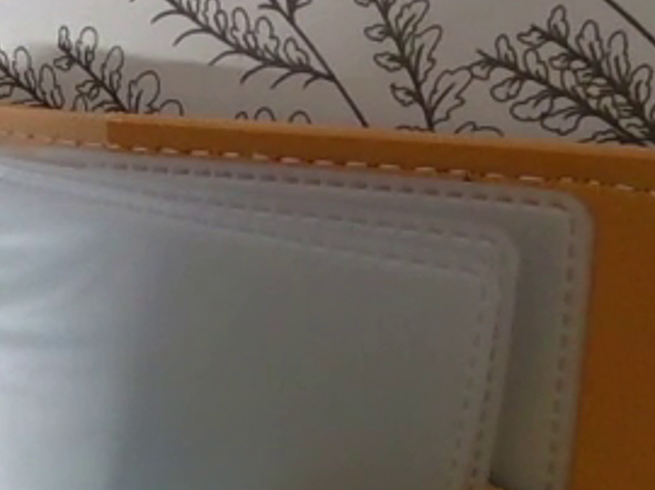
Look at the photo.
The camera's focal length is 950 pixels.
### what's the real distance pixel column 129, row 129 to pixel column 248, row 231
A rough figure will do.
2 centimetres

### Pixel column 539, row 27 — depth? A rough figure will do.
8 centimetres

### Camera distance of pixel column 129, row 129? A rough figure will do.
9 centimetres

